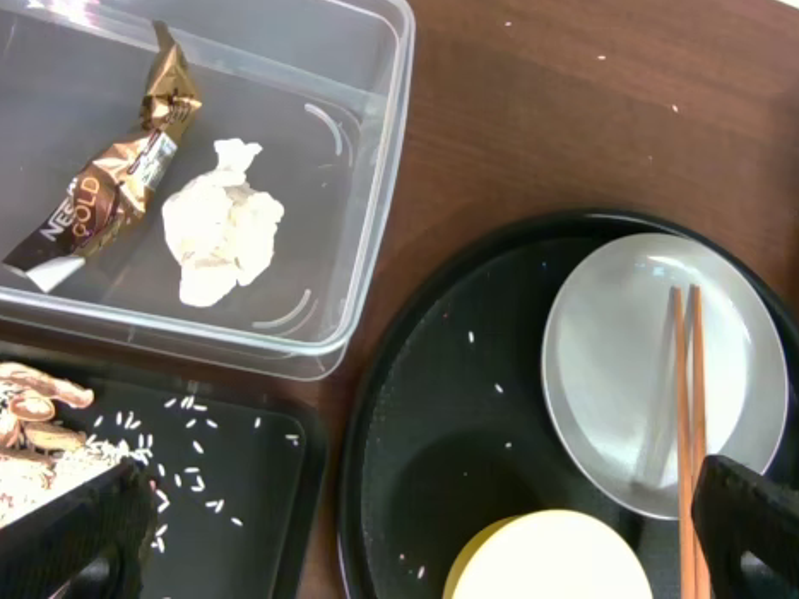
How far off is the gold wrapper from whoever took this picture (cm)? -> Roughly 29.4 centimeters
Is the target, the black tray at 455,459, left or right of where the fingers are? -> Right
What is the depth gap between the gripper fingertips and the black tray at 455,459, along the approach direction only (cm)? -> Roughly 18.9 centimeters
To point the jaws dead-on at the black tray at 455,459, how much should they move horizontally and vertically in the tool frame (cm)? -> Right 1.7 centimeters / down 16.9 centimeters
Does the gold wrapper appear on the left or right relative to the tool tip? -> Left
